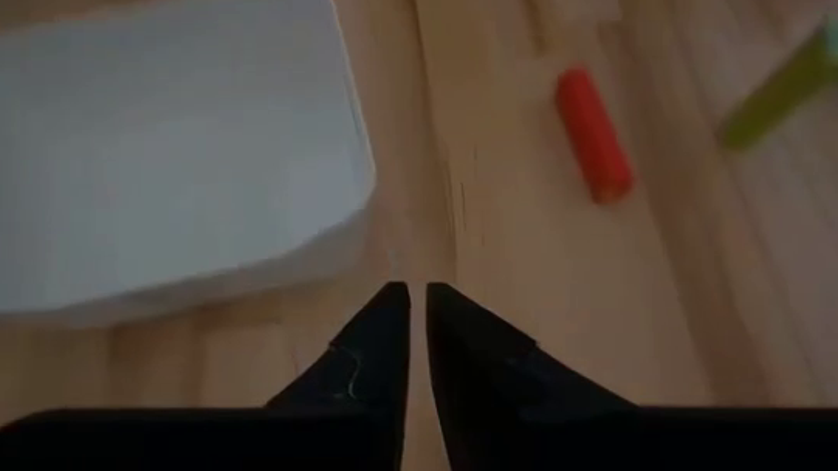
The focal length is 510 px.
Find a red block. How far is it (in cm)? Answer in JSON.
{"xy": [595, 134], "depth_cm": 27.1}
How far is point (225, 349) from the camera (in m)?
0.25
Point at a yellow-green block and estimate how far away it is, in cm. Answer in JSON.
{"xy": [789, 85], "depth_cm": 24.1}
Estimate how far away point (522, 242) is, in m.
0.27
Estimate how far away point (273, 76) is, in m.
0.29
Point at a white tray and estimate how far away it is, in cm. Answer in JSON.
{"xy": [137, 146], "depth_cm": 30.2}
